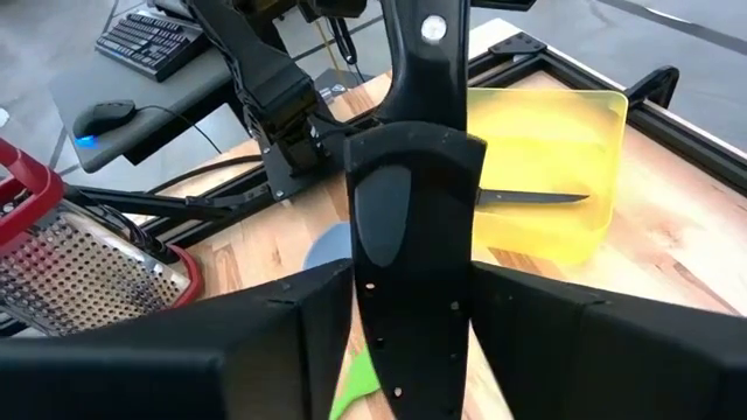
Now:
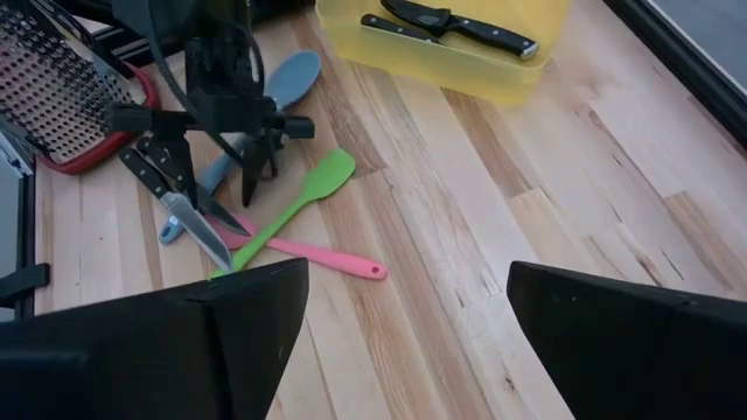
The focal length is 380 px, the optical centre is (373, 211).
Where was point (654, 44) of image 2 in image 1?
[728, 179]
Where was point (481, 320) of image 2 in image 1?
out of view
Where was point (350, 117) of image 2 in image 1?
hidden
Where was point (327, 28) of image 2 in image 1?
hidden
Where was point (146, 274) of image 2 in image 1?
out of view
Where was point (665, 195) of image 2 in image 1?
out of view
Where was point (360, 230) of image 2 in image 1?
out of view
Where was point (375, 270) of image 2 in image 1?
out of view
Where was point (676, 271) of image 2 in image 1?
out of view
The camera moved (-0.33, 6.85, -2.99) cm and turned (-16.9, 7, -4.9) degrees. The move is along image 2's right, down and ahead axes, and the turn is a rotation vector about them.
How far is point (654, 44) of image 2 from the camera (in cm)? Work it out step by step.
Match in image 1: (728, 179)
Lens distortion: small
With the camera's turn undone = (728, 179) rotated by (16.9, -7, 4.9) degrees = (672, 98)
Disparity in y = 98 − 44 = 54 px
Pixels from centre = 98 − 211 = -113 px
Depth = (focal length × move down − pixels from centre × move ahead) ÷ disparity = (380 × 6.85 − (-113) × (-2.99)) ÷ 54 = (2603 − 337.87) ÷ 54 = 2265.13 ÷ 54 = 41.9 cm
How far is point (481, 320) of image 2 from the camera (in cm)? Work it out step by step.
Match in image 1: out of view, so can't triangulate
Depth by eye ≈ 33.4 cm
